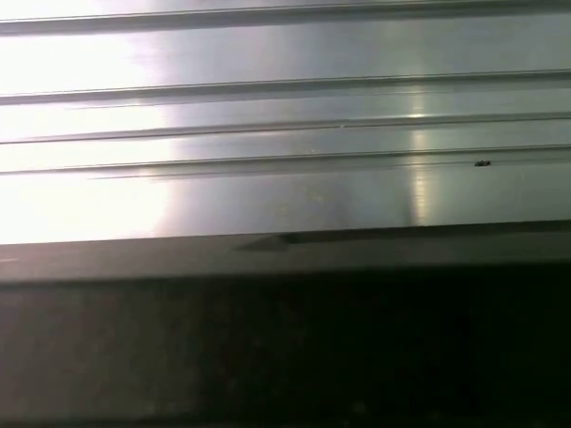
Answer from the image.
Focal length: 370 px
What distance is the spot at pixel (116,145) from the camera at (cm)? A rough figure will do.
About 20 cm.
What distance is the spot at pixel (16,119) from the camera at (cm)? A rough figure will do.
About 20 cm.
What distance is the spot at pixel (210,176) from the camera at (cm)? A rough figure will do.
About 21 cm.
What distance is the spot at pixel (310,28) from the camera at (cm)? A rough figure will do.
About 20 cm.
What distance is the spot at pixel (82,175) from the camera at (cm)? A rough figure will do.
About 21 cm.
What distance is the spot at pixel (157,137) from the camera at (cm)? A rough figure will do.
About 21 cm.
